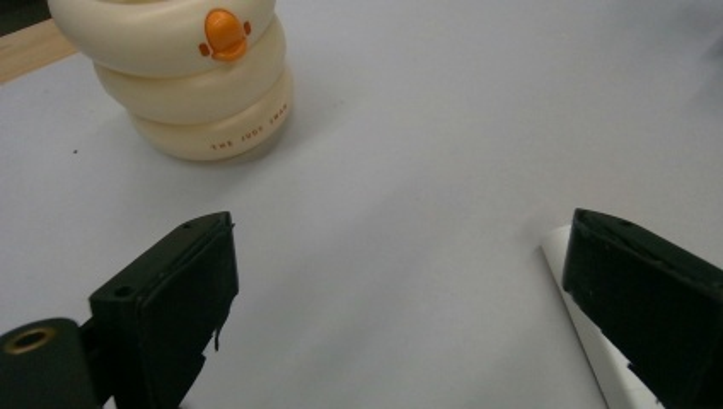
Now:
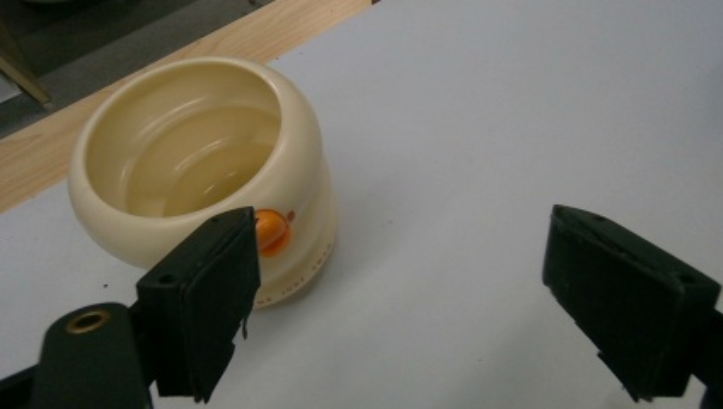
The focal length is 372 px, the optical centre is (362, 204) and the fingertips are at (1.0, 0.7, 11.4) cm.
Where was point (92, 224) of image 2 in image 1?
[68, 19]
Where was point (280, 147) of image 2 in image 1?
out of view
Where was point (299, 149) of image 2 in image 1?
out of view
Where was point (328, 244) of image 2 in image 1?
[284, 104]
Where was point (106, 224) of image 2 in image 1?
[82, 13]
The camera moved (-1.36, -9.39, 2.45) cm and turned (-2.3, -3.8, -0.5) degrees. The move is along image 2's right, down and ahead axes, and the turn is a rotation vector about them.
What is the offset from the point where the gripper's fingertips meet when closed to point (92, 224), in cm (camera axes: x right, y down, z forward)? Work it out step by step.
Same point in image 1: (68, 19)
Lens distortion: small
Without the rotation = (68, 19) rotated by (2.3, 3.8, 0.5) degrees = (102, 7)
Disparity in y = 7 - 224 = -217 px
Pixels from centre = 7 - 204 = -197 px
Depth = (focal length · move down - pixels from centre · move ahead) / disparity = (372 · (-9.39) - (-197) · 2.45) / (-217) = (-3493.08 - (-482.65)) / (-217) = -3010.43 / (-217) = 13.9 cm
Right of the camera = (x - centre x) · depth / focal length = (92 - 362) · 13.9 / 372 = -10.1 cm
Down from the camera = (y - centre y) · depth / focal length = (224 - 204) · 13.9 / 372 = 0.7 cm
Offset = (right, down, depth) - fingertips = (-10.1, 0.7, 13.9) - (1.0, 0.7, 11.4) = (-11.1, 0.0, 2.5) cm
Would the fingertips close on that exact spot? no
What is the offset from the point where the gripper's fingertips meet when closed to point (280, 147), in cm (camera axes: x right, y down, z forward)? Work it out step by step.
Same point in image 1: out of view, so can't triangulate
Depth by eye ≈ 14.2 cm
Right of the camera = (x - centre x) · depth / focal length = (280 - 362) · 14.2 / 372 = -3.1 cm
Down from the camera = (y - centre y) · depth / focal length = (147 - 204) · 14.2 / 372 = -2.2 cm
Offset = (right, down, depth) - fingertips = (-3.1, -2.2, 14.2) - (1.0, 0.7, 11.4) = (-4.1, -2.9, 2.8) cm
Would the fingertips close on that exact spot? no
